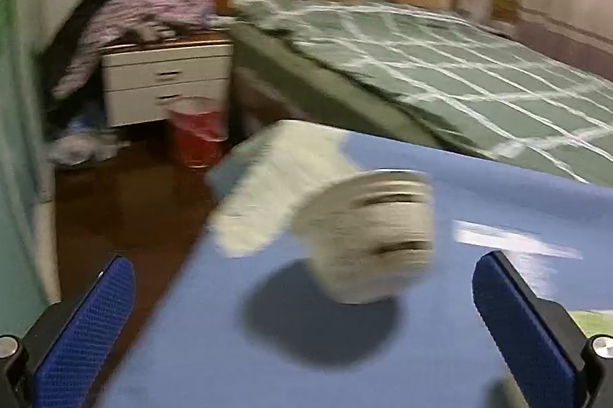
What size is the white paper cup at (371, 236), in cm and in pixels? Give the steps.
Actual size ≈ 6.7 cm
Edge pixels: (349, 178), (393, 294)
Size in the image = √((393 - 349)² + (294 - 178)²) = 124 px
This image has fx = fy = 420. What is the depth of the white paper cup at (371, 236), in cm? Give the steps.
Depth = focal length × actual size / size in the image = 420 × 6.7 / 124 = 22.7 cm
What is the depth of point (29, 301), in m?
0.691
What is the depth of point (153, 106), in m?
1.804
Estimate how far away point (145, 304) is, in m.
1.115
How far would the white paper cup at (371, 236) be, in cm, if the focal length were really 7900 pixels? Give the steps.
Depth = focal length × actual size / size in the image = 7900 × 6.7 / 124 = 426.9 cm
